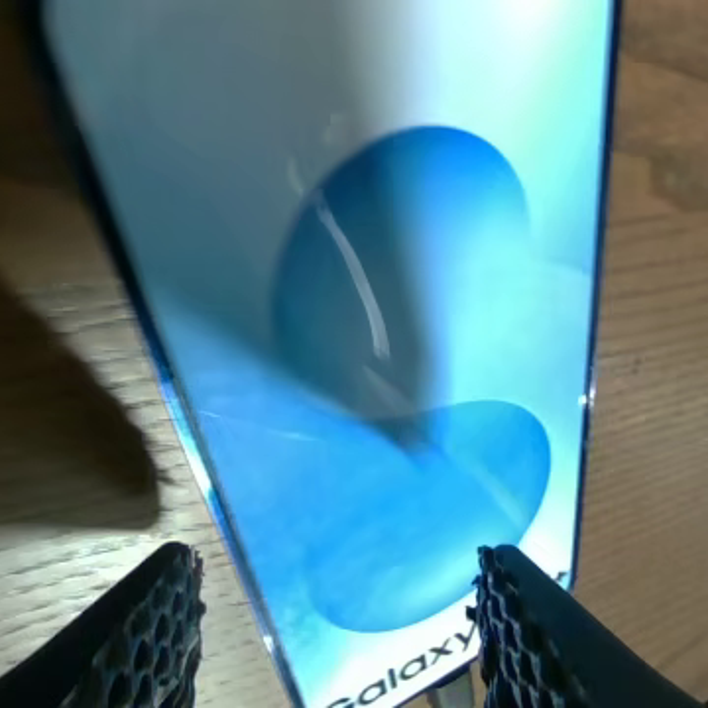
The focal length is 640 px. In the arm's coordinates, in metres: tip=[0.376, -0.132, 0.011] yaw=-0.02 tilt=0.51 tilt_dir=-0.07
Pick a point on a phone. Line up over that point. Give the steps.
Phone: pixel (337, 150)
Going straight down, the gripper lands at: (287, 520)
Offset right in the image ≈ 0.007 m
Offset up in the image ≈ 0.059 m
Image right, in the arm's axes = (cos(yaw), sin(yaw)) = (cos(-0.02), sin(-0.02)) = (1.000, -0.020)
Image up, in the arm's axes = (-sin(yaw), cos(yaw)) = (0.020, 1.000)
Move = offset right * image right + offset up * image up = 0.007 * (1.000, -0.020) + 0.059 * (0.020, 1.000) = (0.008, 0.059) m
Goal = tip + move = (0.376, -0.132) + (0.008, 0.059) = (0.384, -0.073) m
Distance to move = sqrt(0.008^2 + 0.059^2) = 0.060 m
Lined up already (within 0.02 m)? 0.060 >= 0.02, so no
